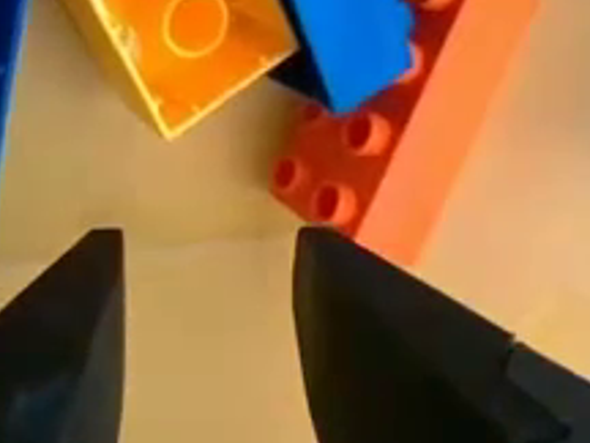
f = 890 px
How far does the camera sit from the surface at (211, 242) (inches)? 8.2 in.
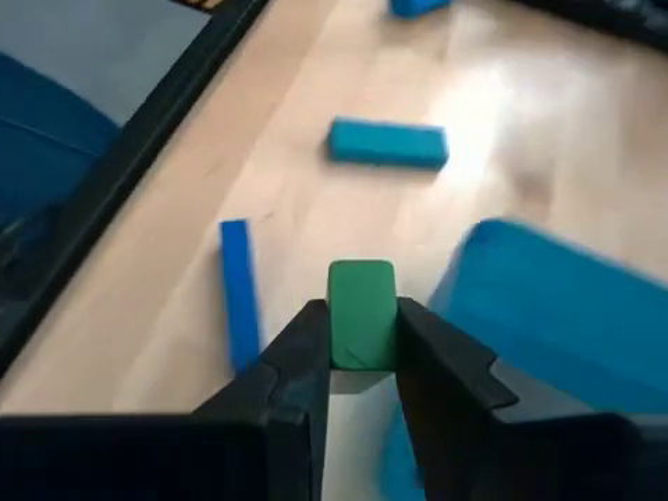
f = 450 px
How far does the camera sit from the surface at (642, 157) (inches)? 12.8 in.
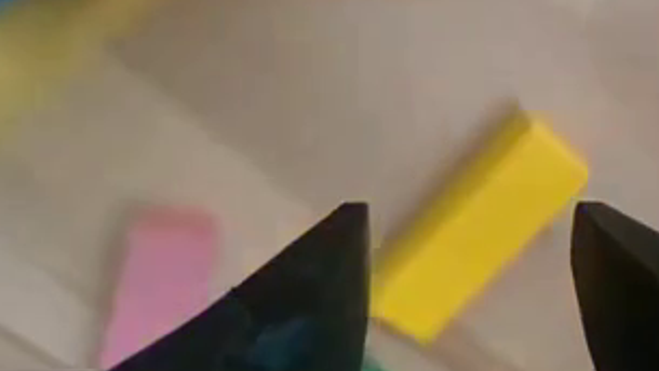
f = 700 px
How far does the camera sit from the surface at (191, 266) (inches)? 9.0 in.
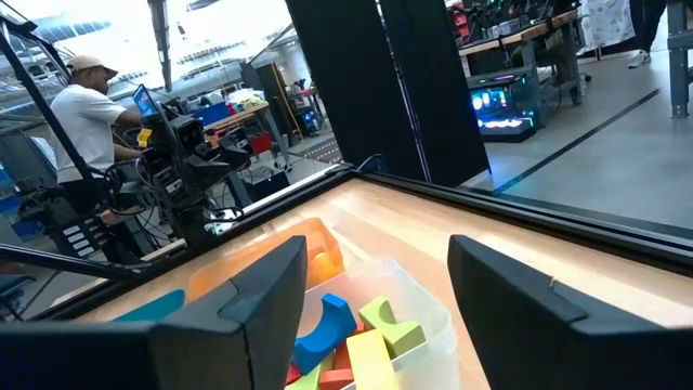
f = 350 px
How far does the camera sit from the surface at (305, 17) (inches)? 80.0 in.
